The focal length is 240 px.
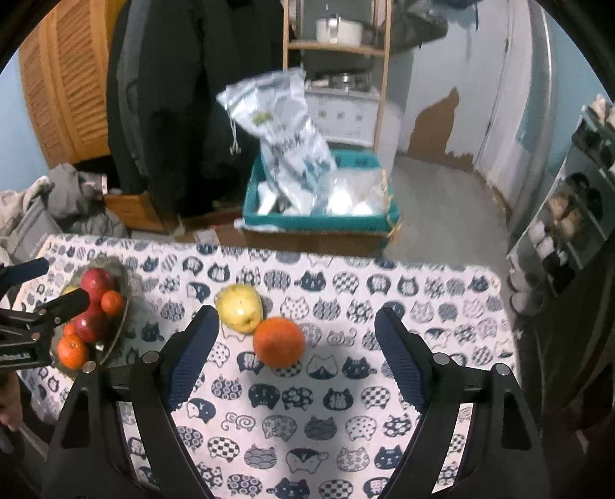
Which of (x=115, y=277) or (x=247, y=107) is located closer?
(x=115, y=277)

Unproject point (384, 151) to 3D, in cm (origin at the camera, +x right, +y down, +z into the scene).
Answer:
(41.3, -46.2, 100.4)

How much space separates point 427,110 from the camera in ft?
3.807

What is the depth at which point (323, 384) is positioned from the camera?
0.912 feet

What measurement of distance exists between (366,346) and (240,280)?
21.9cm

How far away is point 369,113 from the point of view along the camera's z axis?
0.583m

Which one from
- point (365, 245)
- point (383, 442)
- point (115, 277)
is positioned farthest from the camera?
point (365, 245)

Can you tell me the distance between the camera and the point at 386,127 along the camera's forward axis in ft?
2.984

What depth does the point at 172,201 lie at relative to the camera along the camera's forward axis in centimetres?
60.1

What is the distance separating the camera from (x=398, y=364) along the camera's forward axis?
8.2 cm

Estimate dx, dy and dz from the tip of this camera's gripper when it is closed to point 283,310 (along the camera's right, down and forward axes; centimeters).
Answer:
(-2.1, 5.6, 21.7)

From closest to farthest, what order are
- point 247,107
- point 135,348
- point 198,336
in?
point 198,336, point 135,348, point 247,107

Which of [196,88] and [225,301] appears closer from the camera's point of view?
[225,301]

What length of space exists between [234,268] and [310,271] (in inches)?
4.86

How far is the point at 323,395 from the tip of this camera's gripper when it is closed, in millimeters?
212

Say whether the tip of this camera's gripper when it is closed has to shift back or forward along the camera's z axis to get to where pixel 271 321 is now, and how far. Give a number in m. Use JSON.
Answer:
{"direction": "forward", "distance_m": 0.155}

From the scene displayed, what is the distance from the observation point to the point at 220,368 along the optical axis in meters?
0.284

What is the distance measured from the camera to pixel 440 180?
127.6 cm

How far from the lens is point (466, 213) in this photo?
1078 millimetres

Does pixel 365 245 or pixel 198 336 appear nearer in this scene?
pixel 198 336

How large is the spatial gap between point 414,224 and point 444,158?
832 mm

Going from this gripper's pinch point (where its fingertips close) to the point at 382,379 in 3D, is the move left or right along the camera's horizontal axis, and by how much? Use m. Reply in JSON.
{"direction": "right", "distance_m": 0.116}

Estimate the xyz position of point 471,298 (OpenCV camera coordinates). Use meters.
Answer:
(0.306, 0.087, 0.327)

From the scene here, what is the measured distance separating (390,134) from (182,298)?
1041 mm

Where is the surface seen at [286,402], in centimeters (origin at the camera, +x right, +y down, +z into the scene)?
(-1.3, 19.9, 26.1)

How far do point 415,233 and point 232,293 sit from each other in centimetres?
92.8

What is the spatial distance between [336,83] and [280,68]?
195 millimetres
